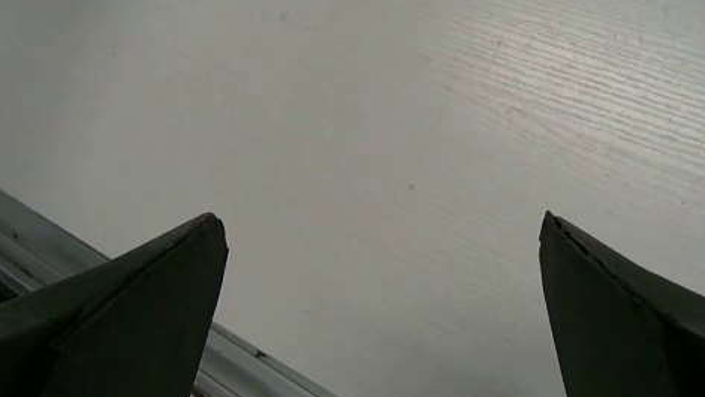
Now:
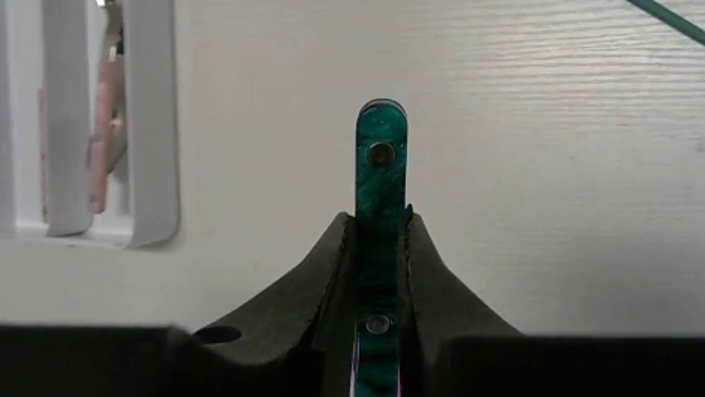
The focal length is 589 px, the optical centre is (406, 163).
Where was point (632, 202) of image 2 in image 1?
out of view
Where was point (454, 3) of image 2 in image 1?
out of view
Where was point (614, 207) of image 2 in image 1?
[687, 69]
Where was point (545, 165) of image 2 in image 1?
[635, 8]
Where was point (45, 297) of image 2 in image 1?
out of view
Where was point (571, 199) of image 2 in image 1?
[647, 49]
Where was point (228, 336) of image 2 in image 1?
on the gripper
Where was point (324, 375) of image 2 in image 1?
on the gripper
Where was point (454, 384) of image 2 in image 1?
on the gripper
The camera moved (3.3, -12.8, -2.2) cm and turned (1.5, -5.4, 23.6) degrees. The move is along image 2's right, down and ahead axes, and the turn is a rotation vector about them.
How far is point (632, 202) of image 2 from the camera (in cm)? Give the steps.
Same point in image 1: out of view, so can't triangulate
Estimated depth: about 31.7 cm
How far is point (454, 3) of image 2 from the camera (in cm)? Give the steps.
Same point in image 1: out of view, so can't triangulate
Estimated depth: about 35.4 cm
